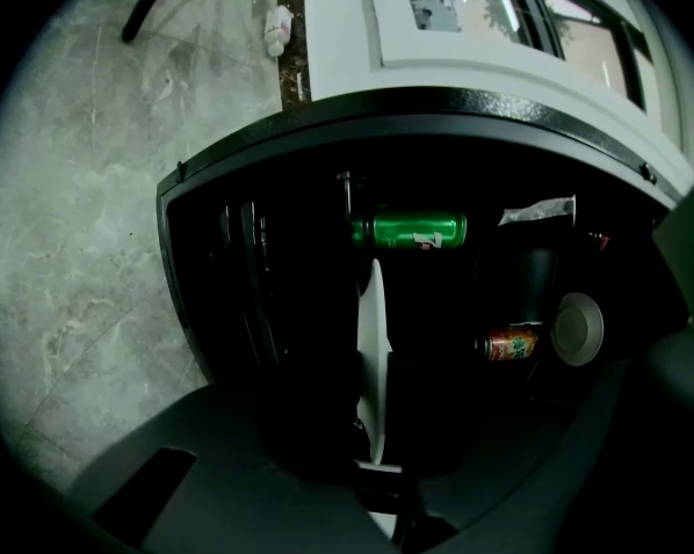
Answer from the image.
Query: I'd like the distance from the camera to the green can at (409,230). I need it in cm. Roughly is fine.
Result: approximately 19 cm
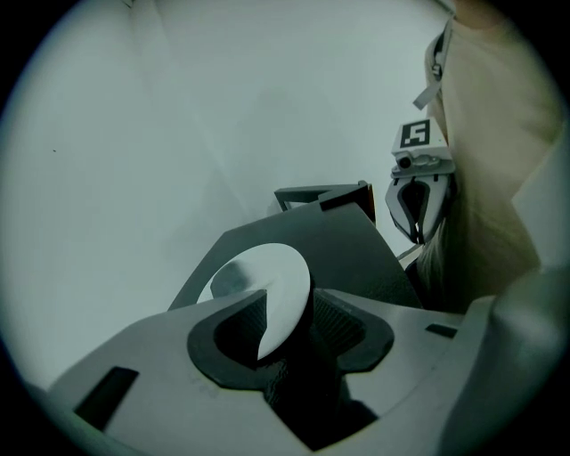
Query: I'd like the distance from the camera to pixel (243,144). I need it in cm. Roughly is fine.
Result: approximately 47 cm
